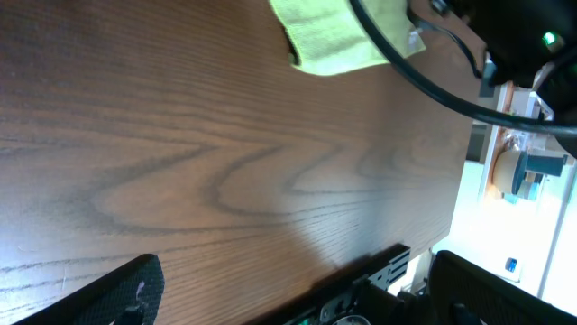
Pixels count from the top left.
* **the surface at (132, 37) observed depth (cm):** 19
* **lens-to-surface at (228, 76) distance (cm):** 25
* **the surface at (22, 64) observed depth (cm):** 16
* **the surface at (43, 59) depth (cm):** 16
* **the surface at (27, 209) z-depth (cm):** 17
